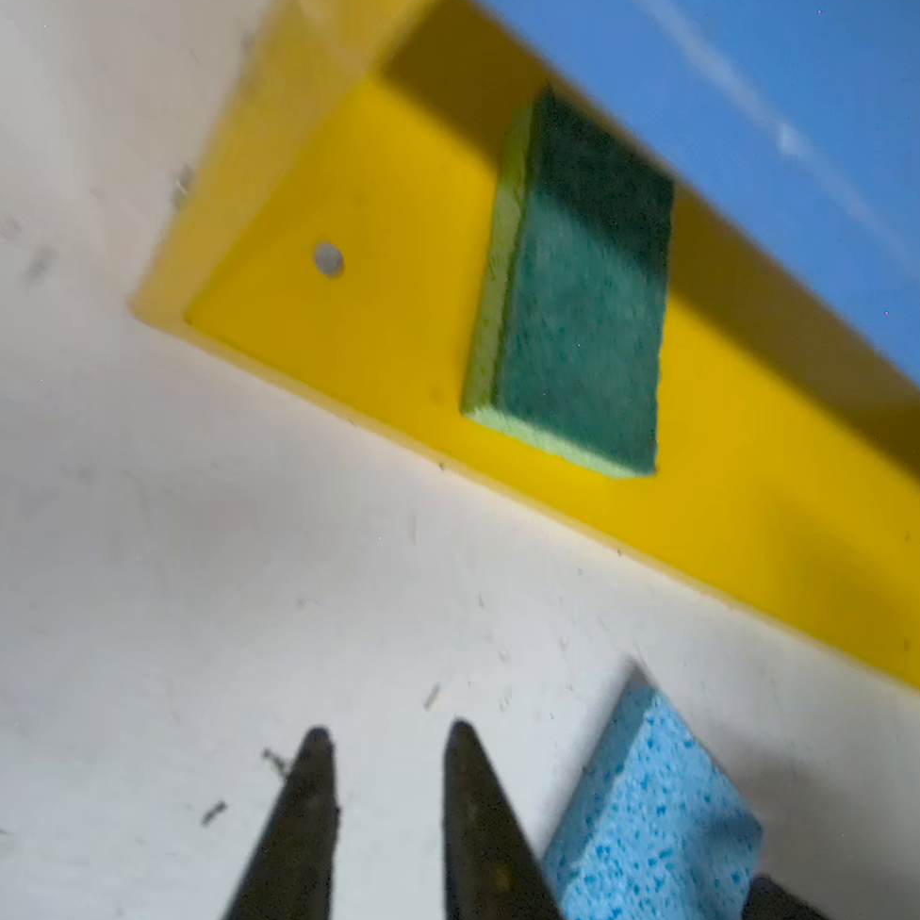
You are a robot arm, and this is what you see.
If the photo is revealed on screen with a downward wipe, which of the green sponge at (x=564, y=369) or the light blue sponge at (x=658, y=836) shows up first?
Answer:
the green sponge
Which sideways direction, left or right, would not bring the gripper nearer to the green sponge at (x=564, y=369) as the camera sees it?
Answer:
left
